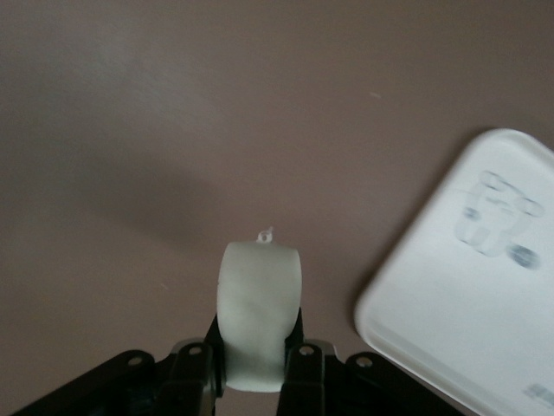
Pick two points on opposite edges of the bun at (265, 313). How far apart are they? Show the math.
Physical span ≈ 3.4 cm
Edge pixels: (216, 310), (298, 316)
Span in the image = √((298 - 216)² + (316 - 310)²) = 82 px
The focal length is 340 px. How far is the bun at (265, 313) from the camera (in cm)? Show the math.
Distance = focal length × physical span / span in the image = 340 × 3.4 / 82 = 14.1 cm
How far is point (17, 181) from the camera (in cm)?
28.1
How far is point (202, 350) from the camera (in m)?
0.117
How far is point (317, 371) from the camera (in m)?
0.106
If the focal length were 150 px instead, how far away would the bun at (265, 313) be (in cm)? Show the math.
Distance = focal length × physical span / span in the image = 150 × 3.4 / 82 = 6.2 cm
